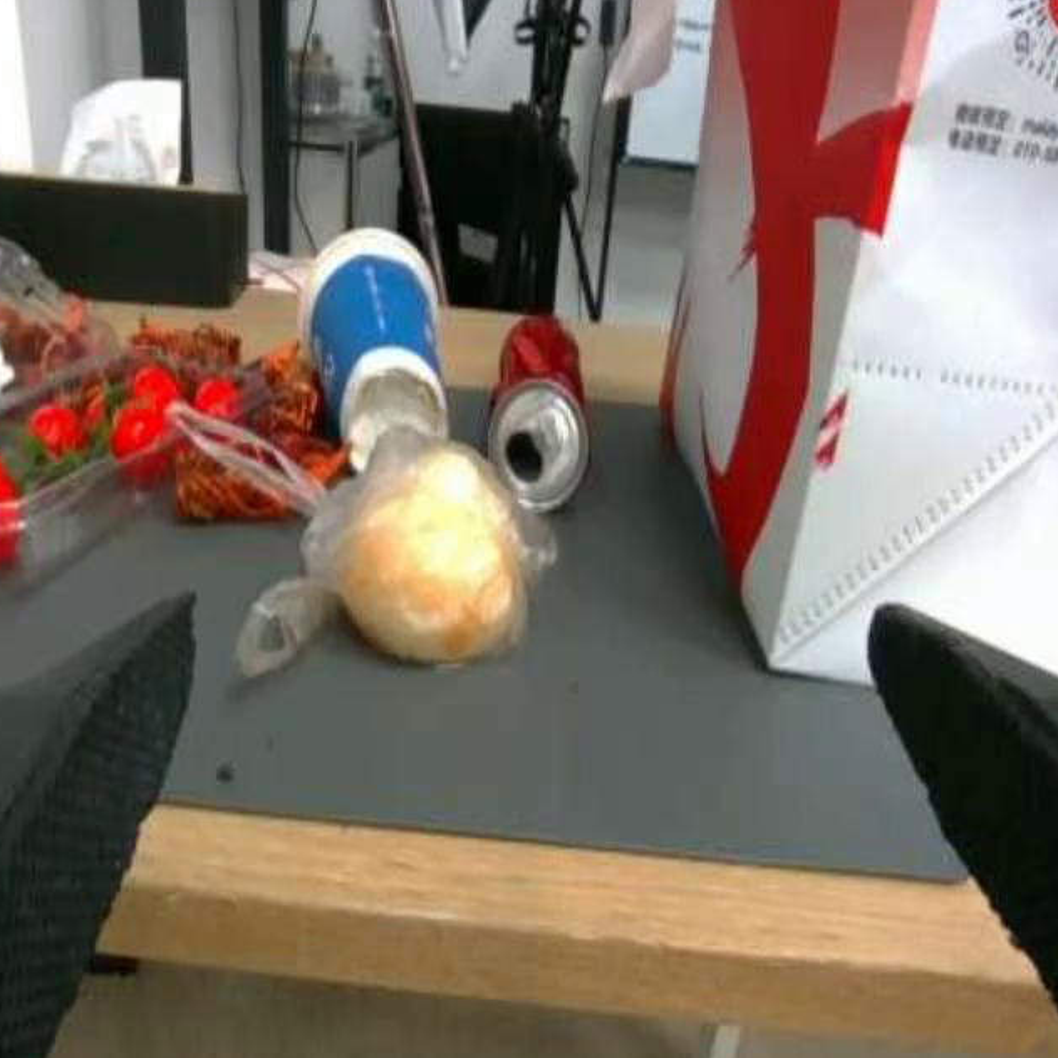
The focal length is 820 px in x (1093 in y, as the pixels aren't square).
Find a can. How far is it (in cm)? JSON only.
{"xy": [539, 443], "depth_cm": 43.4}
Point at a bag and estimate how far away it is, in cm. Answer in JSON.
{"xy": [963, 371], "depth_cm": 28.6}
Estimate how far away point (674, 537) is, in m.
0.428
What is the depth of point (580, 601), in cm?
36.6
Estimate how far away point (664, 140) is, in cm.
235.6
